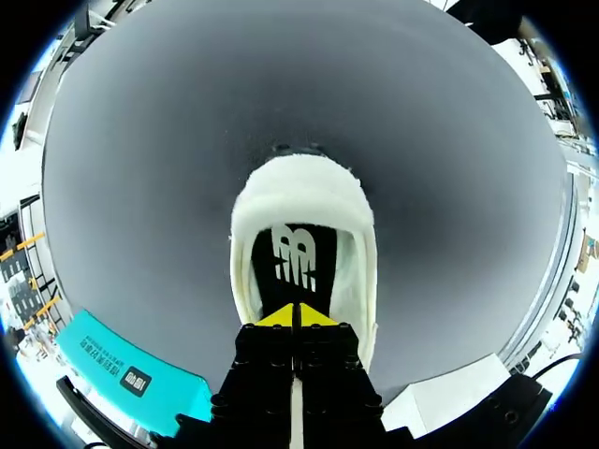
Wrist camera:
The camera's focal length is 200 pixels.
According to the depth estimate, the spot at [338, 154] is 156 mm from the camera.
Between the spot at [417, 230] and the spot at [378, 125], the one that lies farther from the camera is the spot at [417, 230].
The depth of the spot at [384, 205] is 167 mm.
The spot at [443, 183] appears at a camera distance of 159 mm.
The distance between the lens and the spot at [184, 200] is 169 mm.
